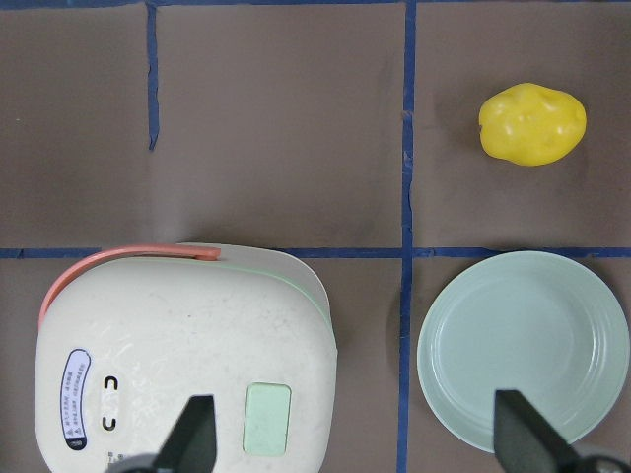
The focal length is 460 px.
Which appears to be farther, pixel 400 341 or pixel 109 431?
pixel 400 341

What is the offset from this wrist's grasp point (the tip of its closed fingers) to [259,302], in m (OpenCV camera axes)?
(-0.047, -0.019, 0.111)

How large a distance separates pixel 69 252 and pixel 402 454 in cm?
39.1

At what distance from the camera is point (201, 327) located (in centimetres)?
26.8

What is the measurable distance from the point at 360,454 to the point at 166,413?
26.2cm

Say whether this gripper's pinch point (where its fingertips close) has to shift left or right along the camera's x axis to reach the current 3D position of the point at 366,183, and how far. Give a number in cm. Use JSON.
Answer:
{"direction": "right", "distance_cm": 3.2}

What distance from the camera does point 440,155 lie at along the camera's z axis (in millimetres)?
435

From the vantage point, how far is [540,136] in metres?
0.38

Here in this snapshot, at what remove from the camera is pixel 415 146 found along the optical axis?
1.426 feet

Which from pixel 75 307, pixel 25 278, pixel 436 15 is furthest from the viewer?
pixel 25 278

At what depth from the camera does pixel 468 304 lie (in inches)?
17.15

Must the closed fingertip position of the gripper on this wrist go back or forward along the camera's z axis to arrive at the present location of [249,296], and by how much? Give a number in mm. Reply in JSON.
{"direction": "forward", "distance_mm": 112}

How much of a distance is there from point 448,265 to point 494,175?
9.6 centimetres

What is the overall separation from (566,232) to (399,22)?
0.838 ft

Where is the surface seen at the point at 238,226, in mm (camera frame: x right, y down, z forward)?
(-82, -7, 446)

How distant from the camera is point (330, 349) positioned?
0.940 ft

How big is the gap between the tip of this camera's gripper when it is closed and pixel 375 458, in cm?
35.0

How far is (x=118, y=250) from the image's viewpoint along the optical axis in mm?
305

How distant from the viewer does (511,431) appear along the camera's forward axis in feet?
0.44

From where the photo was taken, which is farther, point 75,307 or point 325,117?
point 325,117

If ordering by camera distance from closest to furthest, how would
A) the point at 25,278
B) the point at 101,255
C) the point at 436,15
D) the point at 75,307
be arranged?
the point at 75,307
the point at 101,255
the point at 436,15
the point at 25,278

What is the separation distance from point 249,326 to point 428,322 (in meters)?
0.22

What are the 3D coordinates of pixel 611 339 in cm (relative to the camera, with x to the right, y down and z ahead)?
(27.6, 10.1, 43.1)

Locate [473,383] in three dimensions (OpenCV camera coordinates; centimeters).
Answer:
(14.8, 14.7, 44.4)

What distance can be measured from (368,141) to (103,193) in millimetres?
264

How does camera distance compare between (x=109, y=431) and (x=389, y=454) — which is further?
(x=389, y=454)

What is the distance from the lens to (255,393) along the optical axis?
269 millimetres
